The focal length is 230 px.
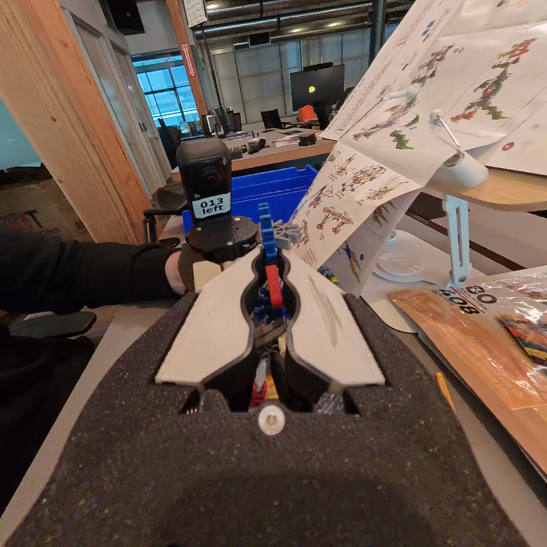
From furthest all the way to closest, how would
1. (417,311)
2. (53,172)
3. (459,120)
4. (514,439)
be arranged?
(53,172), (417,311), (459,120), (514,439)

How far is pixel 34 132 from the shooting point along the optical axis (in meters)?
0.617

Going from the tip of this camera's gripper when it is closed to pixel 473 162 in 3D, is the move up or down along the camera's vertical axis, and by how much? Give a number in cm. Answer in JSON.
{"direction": "up", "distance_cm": 6.5}

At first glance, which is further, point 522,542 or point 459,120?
point 459,120

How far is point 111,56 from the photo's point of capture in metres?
3.745

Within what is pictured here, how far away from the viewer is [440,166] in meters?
0.181

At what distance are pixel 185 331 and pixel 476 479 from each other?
8.1 centimetres

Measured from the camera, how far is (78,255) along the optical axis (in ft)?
1.171

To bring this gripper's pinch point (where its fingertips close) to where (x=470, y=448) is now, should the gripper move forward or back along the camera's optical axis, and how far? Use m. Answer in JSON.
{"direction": "back", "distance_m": 0.102}

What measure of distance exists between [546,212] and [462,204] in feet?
3.600

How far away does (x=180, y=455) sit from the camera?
0.150ft

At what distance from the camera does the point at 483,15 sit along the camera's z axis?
224 millimetres

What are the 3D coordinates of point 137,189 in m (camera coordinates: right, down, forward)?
(-0.484, -0.301, 0.817)

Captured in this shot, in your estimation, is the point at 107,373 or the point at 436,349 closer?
the point at 107,373

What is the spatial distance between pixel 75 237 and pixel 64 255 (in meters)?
2.763

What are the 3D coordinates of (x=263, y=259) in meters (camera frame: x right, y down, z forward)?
(-0.005, -0.008, 0.123)

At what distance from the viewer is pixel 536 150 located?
148 mm

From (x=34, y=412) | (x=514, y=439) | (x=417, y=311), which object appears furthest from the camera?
(x=34, y=412)

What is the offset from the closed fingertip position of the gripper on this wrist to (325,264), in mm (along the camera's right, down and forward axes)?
(74, 2, 175)

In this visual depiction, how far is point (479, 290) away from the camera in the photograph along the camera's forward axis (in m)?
0.288

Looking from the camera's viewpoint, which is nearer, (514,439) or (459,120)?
(514,439)

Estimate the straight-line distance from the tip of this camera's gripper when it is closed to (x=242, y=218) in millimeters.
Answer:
123

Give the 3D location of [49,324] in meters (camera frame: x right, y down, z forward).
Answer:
(-0.540, 0.124, 0.553)

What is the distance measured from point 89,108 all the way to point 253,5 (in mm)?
5523

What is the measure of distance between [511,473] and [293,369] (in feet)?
0.684

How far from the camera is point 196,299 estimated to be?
9.2 centimetres

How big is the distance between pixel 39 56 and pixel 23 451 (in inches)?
32.05
